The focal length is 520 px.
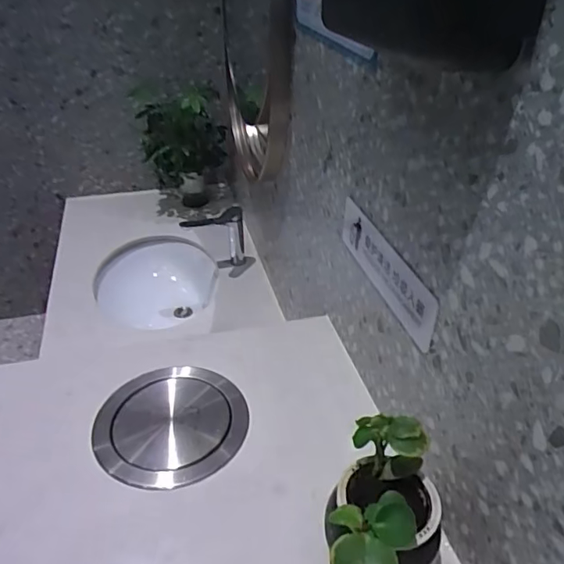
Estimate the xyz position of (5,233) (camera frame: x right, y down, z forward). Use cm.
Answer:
(-95.3, -16.6, 178.8)

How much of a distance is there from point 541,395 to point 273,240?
1.003 metres

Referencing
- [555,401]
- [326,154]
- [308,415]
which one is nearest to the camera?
[555,401]

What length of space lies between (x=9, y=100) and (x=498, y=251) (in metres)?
1.617

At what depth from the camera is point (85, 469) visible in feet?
2.351

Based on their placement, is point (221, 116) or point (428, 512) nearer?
point (428, 512)

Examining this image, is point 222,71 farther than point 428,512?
Yes

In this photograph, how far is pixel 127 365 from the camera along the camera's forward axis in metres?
0.859

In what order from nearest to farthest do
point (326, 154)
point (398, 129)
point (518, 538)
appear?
point (518, 538) < point (398, 129) < point (326, 154)

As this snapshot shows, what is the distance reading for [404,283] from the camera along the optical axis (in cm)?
66.2

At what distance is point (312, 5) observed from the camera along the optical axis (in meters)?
0.834

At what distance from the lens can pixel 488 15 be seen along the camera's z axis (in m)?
0.769

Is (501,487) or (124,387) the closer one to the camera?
(501,487)

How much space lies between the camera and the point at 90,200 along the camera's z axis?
1.813 m

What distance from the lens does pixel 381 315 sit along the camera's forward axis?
29.49 inches

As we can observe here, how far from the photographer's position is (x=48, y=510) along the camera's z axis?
670mm

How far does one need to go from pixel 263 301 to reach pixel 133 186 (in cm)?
73.8

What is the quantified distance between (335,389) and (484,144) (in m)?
0.455

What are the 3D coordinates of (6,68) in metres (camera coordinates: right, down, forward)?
(-0.814, -0.631, 1.531)

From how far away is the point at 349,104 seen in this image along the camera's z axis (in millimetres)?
771

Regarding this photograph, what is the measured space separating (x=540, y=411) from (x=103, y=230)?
1.600 m

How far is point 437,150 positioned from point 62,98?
1.447 meters

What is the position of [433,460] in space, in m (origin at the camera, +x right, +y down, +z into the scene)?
(0.186, 0.219, 0.637)
